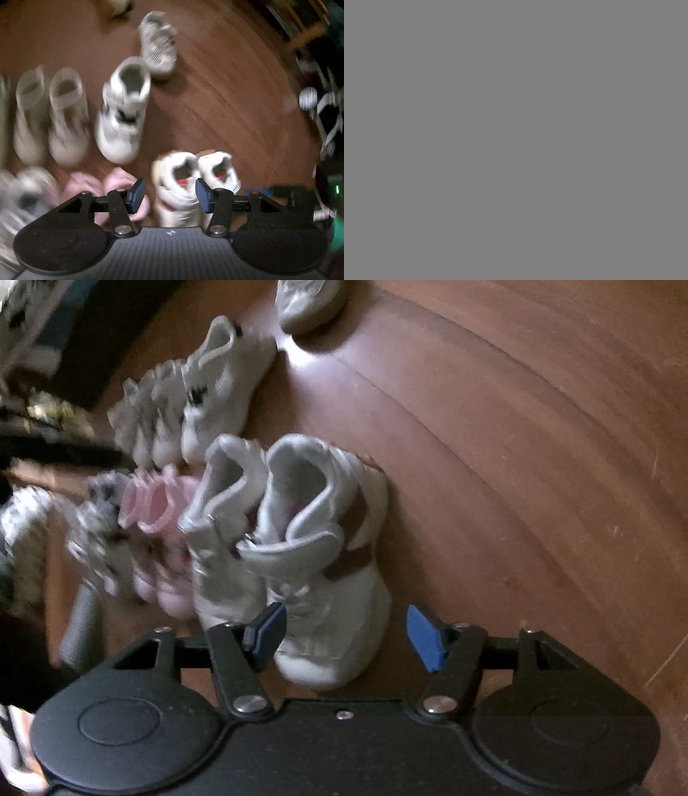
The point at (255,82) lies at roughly 0.432 m from the camera.
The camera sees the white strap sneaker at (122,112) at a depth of 0.201 m.
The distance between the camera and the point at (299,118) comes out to 0.563 m.
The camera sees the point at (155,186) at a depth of 0.258 m.
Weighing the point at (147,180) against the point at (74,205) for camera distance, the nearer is the point at (74,205).
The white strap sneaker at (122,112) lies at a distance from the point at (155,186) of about 0.131 m.
